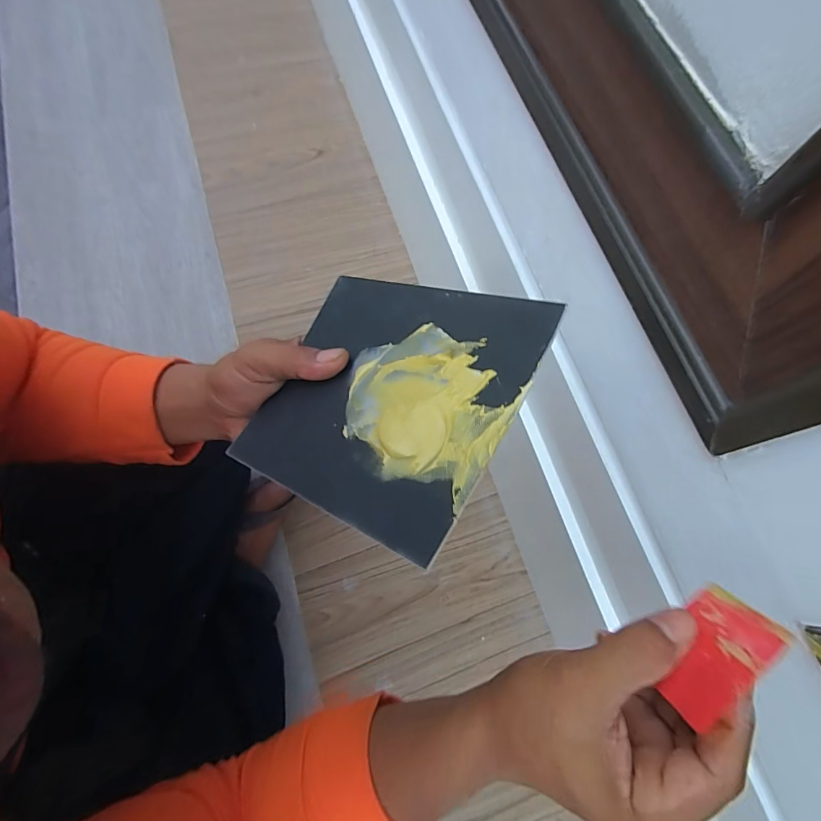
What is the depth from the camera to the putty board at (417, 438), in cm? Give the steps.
Opposite edges: (563, 303), (412, 563)
True size across the view ~ 17.8 cm
Size in pixels = sqrt((563 - 412)**2 + (563 - 303)**2) = 301 px
Focal length ~ 450 px
Depth = focal length * true size / size in pixels = 450 * 17.8 / 301 = 26.6 cm
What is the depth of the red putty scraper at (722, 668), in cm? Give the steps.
Opposite edges: (770, 618), (683, 720)
True size across the view ~ 6.2 cm
Size in pixels = sqrt((770 - 683)**2 + (720 - 618)**2) = 134 px
Depth = focal length * true size / size in pixels = 450 * 6.2 / 134 = 20.8 cm
